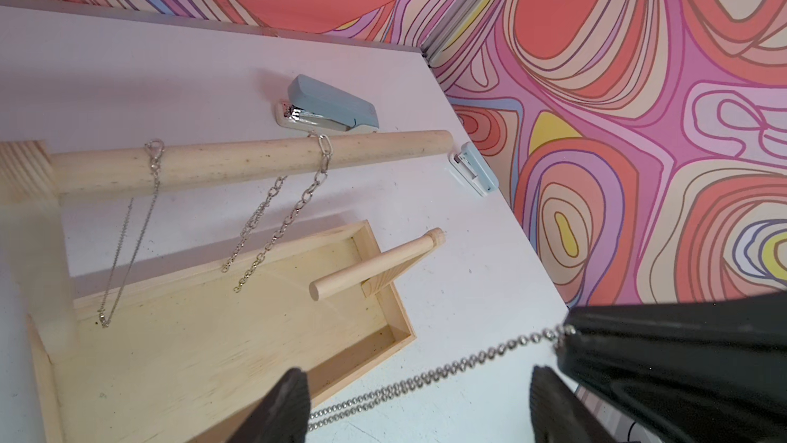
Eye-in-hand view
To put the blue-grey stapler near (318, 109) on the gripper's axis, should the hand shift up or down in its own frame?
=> Down
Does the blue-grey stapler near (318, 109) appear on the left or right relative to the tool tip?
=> Left
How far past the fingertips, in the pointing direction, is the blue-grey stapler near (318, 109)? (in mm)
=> 418 millimetres
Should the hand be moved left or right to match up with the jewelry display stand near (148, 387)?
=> Left
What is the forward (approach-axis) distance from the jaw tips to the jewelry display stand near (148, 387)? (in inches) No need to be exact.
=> 5 inches
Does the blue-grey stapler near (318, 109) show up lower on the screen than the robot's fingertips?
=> No
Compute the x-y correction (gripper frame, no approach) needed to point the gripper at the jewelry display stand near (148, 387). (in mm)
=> 218 millimetres to the left / 178 millimetres down
